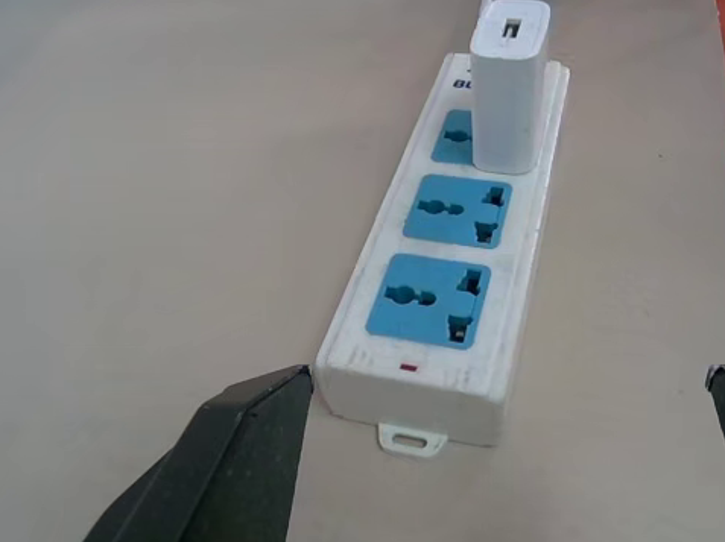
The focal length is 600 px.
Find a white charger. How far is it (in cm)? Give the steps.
Location: (511, 84)
Edge pixels: (472, 84), (543, 88)
Apparent size = √((543 - 472)² + (88 - 84)²) = 71 px
Actual size ≈ 2.4 cm
Depth = focal length · actual size / apparent size = 600 · 2.4 / 71 = 20.3 cm
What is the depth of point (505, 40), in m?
0.19
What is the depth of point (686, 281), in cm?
23.0
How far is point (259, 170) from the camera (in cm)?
27.0
